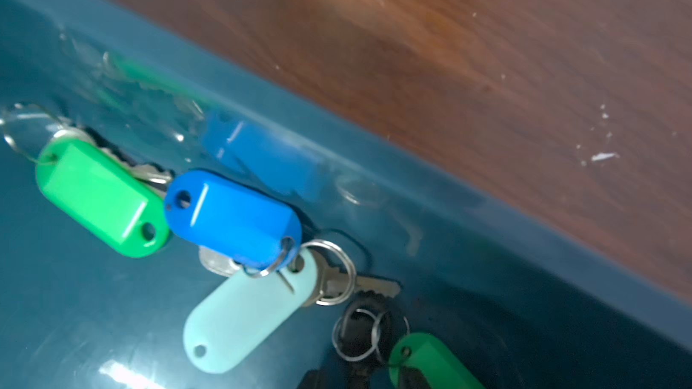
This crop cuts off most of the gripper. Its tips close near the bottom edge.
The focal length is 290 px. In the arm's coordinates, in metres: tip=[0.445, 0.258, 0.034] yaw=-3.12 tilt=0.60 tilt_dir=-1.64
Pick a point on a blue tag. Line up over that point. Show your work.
Blue tag: at (219, 214)
Going straight down, the gripper lands at: (348, 377)
Gap right in the image ≈ -0.042 m
Gap up in the image ≈ 0.052 m
Image right, in the arm's axes = (cos(yaw), sin(yaw)) = (cos(-3.12), sin(-3.12)) = (-1.000, -0.022)
Image up, in the arm's axes = (-sin(yaw), cos(yaw)) = (0.022, -1.000)
Move = gap right · image right + gap up · image up = -0.042 · (-1.000, -0.022) + 0.052 · (0.022, -1.000) = (0.043, -0.051) m
New position = tip + move = (0.445, 0.258) + (0.043, -0.051) = (0.488, 0.207) m
Length of the move = √(0.043² + (-0.051)²) = 0.067 m
Lined up before moving (within 0.02 m)? 0.067 ≥ 0.02, so no
